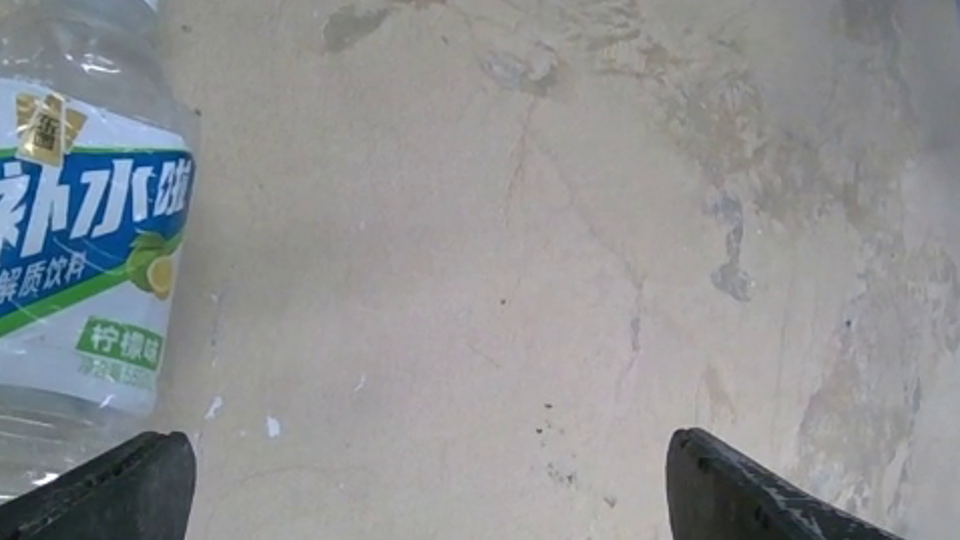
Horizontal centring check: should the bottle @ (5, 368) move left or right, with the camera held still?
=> right
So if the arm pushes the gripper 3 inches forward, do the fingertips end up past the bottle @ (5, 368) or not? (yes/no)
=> Yes
